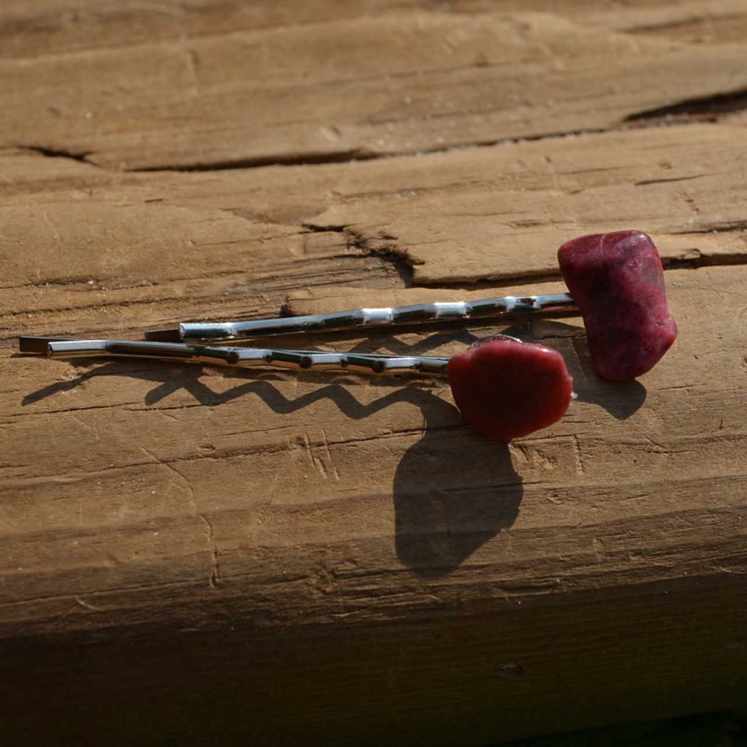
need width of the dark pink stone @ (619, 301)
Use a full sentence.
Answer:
A grasp on the dark pink stone @ (619, 301) requires a jaw opening of about 9 millimetres.
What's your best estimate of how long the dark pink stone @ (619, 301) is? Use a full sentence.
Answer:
Along its longest axis, the dark pink stone @ (619, 301) measures 15 millimetres.
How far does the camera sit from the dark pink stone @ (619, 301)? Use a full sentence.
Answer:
The camera sees the dark pink stone @ (619, 301) at a depth of 139 millimetres.
